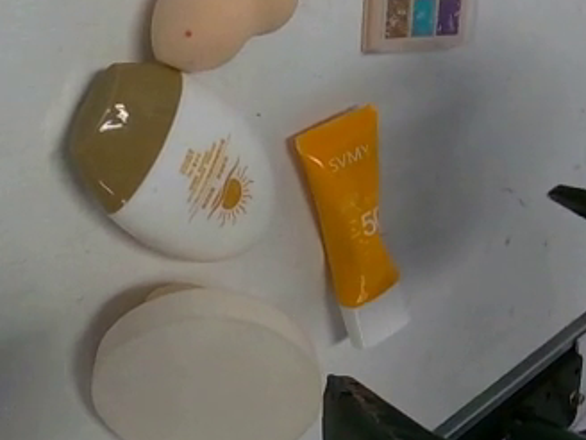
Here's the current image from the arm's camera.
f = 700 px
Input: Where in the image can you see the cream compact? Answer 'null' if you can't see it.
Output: [200, 374]
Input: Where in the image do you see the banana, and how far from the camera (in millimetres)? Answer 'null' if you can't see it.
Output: null
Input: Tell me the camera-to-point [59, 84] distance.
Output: 236mm.
